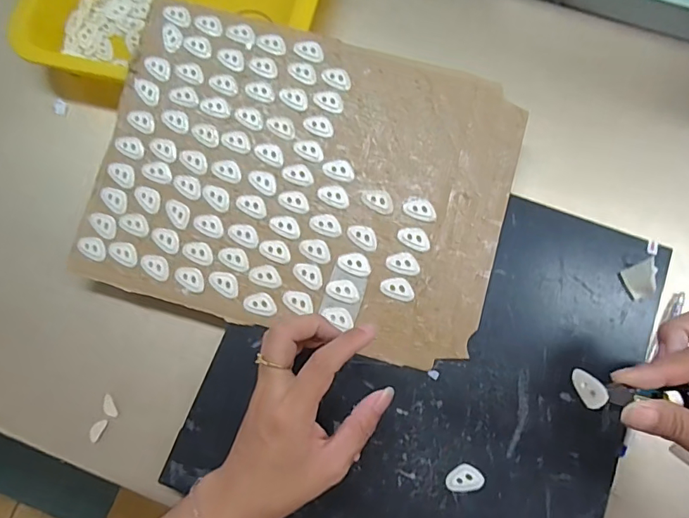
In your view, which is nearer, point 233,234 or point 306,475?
point 306,475

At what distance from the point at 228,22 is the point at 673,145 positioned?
1.325ft

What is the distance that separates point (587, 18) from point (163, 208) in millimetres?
419

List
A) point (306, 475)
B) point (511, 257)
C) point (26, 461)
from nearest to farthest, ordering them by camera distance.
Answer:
point (306, 475) → point (511, 257) → point (26, 461)

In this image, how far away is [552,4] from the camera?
446mm

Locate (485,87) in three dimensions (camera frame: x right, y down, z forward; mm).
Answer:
(115, -139, 384)

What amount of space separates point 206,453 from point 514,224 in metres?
0.293

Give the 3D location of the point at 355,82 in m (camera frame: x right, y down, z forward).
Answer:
(0.009, -0.143, 0.387)

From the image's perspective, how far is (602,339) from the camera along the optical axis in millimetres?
348

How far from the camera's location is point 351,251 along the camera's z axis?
14.44 inches

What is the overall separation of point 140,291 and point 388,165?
219 mm

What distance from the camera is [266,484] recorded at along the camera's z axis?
0.941 feet

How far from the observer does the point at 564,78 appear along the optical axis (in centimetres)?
44.2

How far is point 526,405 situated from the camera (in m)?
0.344

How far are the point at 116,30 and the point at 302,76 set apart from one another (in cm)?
20.5

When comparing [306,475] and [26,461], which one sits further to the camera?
[26,461]

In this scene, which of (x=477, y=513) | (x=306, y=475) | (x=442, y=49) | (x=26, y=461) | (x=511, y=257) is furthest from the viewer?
(x=26, y=461)

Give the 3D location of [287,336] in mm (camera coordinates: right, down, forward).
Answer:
(-36, 50, 301)

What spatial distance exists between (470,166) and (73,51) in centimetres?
38.1

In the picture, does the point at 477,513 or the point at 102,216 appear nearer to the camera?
the point at 477,513

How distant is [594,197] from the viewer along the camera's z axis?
0.406 metres

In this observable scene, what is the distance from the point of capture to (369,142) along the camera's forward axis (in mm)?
380

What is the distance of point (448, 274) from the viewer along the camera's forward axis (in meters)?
0.359
